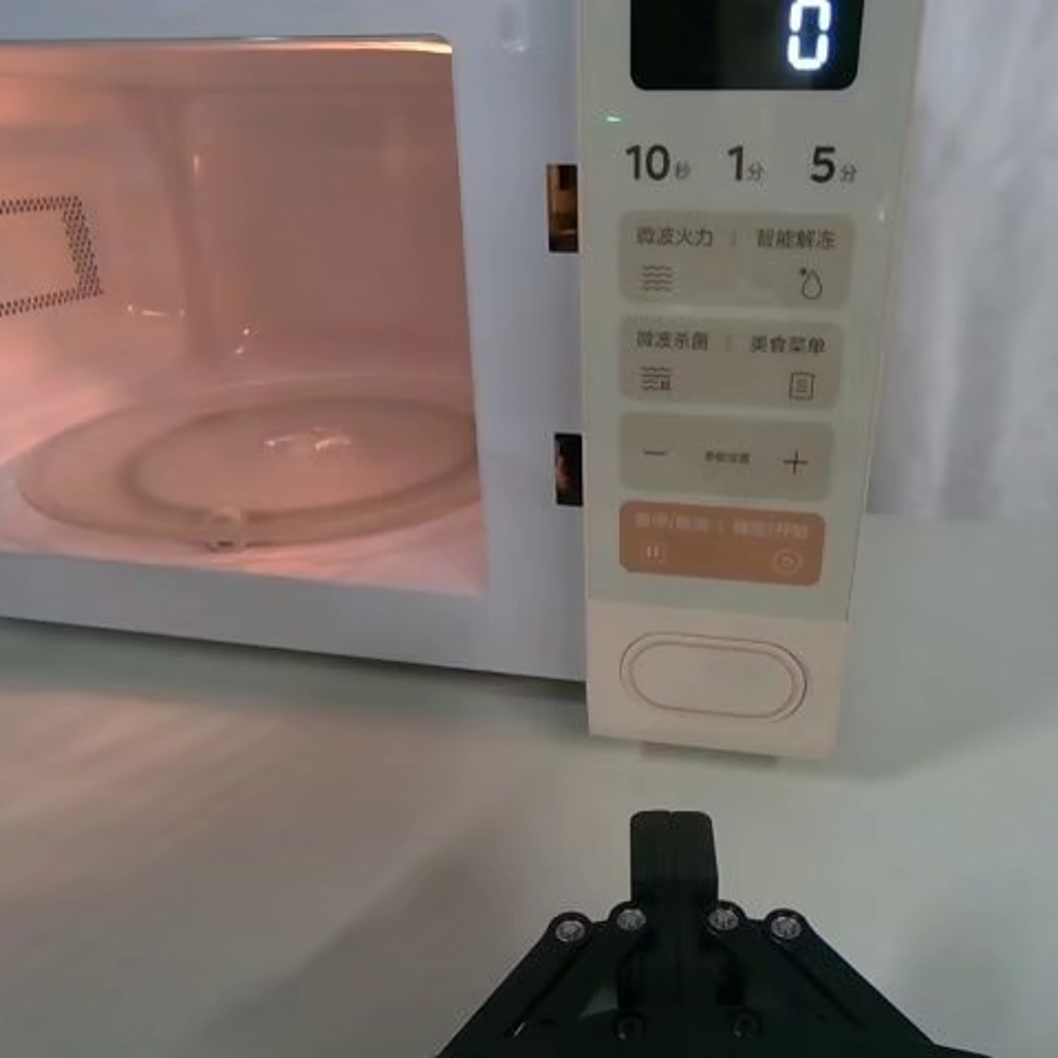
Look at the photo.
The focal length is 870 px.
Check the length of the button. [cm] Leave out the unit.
5.7
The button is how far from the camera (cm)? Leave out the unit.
26.9
